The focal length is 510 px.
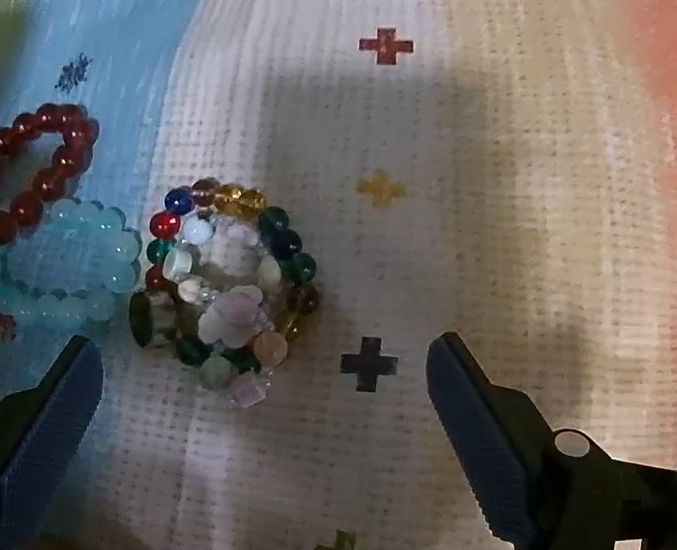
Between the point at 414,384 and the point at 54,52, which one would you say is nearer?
the point at 414,384

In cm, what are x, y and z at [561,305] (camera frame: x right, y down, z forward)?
(7.0, 1.1, 14.8)

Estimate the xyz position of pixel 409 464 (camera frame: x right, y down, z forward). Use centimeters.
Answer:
(2.1, 5.4, 13.6)

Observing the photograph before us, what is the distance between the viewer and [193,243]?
6.40 inches

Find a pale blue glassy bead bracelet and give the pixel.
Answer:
(65, 264)

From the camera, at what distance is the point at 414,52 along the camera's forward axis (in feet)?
0.57

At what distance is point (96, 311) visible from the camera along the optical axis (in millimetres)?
161

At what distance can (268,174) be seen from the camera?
16.7 cm

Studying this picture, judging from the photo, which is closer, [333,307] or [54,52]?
[333,307]

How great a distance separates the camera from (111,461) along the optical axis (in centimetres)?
14.6

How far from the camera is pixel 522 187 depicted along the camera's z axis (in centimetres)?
15.9

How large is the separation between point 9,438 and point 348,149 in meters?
0.13

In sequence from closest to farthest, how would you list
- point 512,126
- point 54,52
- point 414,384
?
1. point 414,384
2. point 512,126
3. point 54,52

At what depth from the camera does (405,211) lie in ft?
0.52

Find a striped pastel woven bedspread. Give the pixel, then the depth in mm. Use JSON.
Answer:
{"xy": [520, 91], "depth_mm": 167}

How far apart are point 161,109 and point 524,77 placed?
140 mm

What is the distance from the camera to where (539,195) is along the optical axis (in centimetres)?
15.7

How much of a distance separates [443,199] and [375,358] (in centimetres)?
5.5

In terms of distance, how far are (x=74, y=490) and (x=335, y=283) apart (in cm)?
11.3
